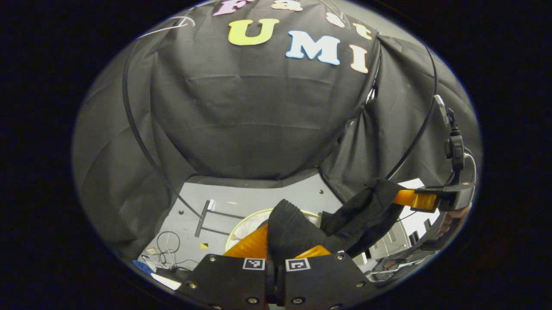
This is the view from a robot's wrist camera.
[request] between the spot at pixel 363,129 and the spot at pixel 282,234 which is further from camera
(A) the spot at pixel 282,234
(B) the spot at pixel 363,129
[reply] (B) the spot at pixel 363,129
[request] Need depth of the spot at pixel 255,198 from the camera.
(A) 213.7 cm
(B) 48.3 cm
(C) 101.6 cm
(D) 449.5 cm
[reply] (C) 101.6 cm
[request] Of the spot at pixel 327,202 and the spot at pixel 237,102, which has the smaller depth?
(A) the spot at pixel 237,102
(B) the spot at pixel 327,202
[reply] (A) the spot at pixel 237,102
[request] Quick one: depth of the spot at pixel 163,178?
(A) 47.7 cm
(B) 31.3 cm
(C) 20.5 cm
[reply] (A) 47.7 cm
